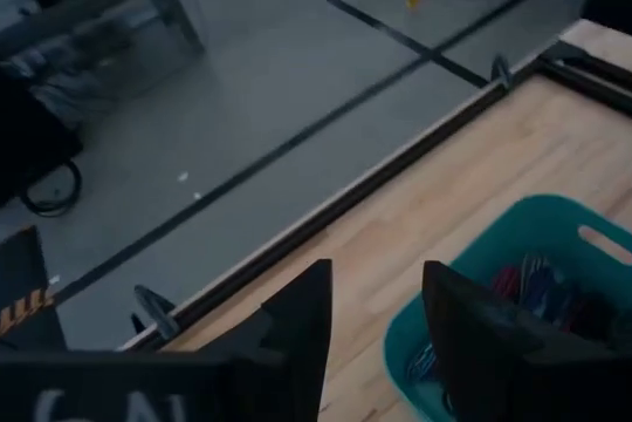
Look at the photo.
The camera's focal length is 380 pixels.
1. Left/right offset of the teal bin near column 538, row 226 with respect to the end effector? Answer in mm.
right by 216 millimeters
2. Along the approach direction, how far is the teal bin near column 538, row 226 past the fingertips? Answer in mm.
~321 millimeters
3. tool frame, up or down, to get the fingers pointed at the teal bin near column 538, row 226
down
